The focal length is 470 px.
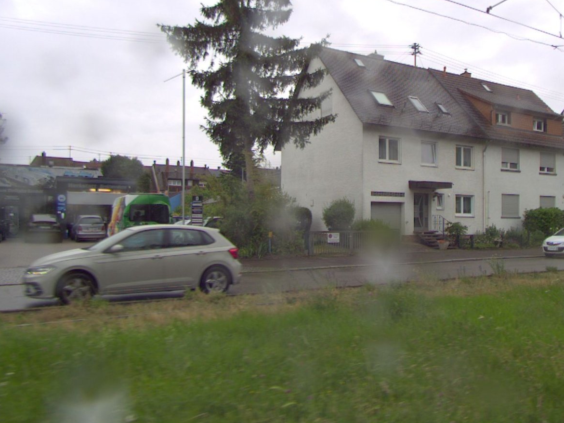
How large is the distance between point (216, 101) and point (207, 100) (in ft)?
1.59

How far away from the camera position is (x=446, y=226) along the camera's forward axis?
87.6 ft

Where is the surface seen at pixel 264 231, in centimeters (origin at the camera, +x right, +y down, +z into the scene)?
(-67, 78, 1929)

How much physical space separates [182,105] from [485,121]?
20615mm

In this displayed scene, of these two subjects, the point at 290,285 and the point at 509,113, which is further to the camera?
the point at 509,113

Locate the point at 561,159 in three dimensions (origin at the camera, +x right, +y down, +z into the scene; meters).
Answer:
(19.86, -3.56, 32.54)

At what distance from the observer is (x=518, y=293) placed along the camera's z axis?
6.89m

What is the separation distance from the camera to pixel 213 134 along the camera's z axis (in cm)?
2069

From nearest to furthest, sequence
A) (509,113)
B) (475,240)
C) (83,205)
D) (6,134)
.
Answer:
(475,240) → (509,113) → (83,205) → (6,134)

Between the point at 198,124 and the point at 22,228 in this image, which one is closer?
the point at 198,124

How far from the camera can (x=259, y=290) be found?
8.94m

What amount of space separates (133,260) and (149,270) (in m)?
0.34

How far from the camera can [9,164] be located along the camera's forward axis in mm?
39455

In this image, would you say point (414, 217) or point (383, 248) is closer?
point (383, 248)

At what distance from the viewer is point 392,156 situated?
85.1 ft

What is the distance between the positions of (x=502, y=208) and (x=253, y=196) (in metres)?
17.5

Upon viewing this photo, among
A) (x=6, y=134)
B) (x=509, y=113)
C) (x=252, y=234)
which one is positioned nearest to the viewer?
(x=252, y=234)

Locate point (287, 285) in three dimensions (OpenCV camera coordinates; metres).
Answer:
(0.12, 1.41, 9.35)

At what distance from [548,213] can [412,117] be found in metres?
10.6

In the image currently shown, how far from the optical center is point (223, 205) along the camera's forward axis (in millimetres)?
19890

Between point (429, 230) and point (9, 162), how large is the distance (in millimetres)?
33388

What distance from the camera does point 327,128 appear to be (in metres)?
27.8

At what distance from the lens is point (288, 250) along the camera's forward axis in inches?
770
